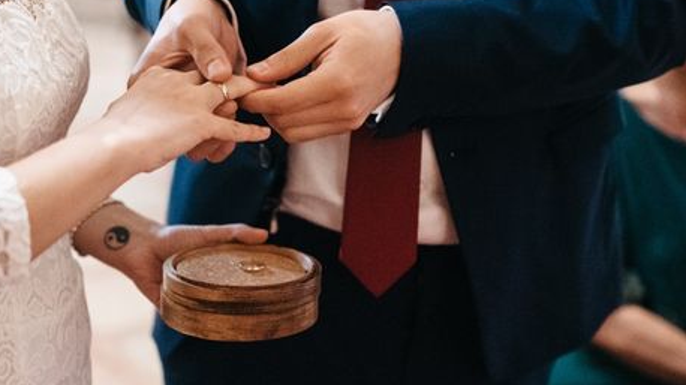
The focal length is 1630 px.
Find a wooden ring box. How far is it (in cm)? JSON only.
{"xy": [240, 292], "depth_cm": 117.4}
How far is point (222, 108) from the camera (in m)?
1.22
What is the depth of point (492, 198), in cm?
133.6
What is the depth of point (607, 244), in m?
1.45
